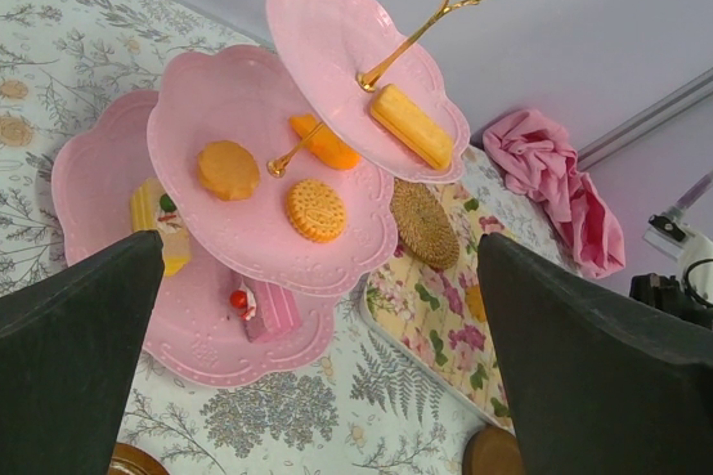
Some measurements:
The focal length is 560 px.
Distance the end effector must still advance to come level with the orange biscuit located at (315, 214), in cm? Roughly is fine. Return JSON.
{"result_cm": 14}

